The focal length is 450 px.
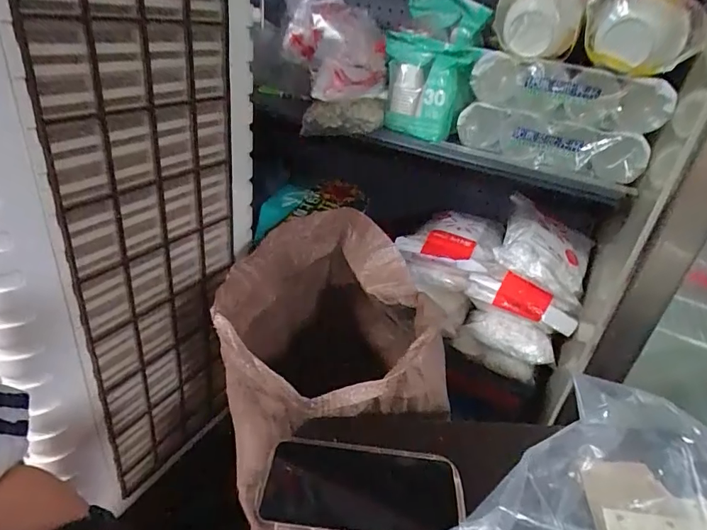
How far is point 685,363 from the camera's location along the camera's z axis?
99.1cm

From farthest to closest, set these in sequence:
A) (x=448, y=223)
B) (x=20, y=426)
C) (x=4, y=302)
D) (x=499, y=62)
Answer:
(x=448, y=223), (x=499, y=62), (x=4, y=302), (x=20, y=426)

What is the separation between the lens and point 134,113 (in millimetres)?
519

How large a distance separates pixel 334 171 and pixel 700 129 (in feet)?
2.302

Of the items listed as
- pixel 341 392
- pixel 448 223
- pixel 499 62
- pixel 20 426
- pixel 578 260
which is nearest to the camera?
pixel 20 426

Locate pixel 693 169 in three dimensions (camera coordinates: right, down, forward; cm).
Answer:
(34.1, -9.5, 44.6)

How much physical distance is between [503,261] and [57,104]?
675 mm

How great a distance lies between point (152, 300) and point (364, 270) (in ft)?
1.028

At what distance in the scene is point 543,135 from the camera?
68.0 cm

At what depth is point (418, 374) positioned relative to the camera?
1.537 ft

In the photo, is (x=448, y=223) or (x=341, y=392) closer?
(x=341, y=392)

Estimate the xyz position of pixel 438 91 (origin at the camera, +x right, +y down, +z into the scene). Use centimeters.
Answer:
(13.6, -27.7, 71.2)

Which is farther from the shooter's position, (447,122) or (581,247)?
(581,247)

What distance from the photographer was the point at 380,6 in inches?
35.18

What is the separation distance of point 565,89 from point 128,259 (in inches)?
25.59

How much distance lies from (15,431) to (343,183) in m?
0.860

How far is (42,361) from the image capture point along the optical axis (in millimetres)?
515

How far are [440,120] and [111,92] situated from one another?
47.7 centimetres

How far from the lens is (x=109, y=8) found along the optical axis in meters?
0.465

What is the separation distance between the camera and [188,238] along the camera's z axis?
0.651 meters

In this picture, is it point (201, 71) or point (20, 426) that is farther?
point (201, 71)

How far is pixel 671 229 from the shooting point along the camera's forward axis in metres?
0.474

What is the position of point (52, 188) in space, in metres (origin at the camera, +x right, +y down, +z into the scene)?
(-0.313, -0.080, 0.462)
